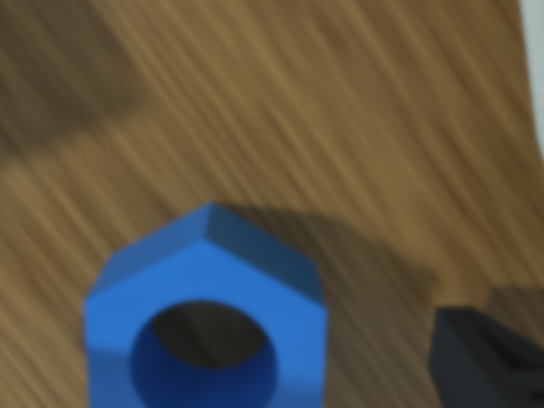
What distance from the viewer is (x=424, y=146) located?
10.0 centimetres

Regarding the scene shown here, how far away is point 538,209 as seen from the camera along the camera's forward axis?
4.06 inches

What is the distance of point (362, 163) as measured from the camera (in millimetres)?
100

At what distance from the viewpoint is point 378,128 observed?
0.324 feet

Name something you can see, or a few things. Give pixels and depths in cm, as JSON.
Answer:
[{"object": "nut", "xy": [196, 400], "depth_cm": 10.1}]

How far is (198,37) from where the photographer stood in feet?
0.309

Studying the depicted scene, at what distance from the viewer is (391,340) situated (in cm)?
10.9

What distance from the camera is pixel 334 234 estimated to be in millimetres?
103
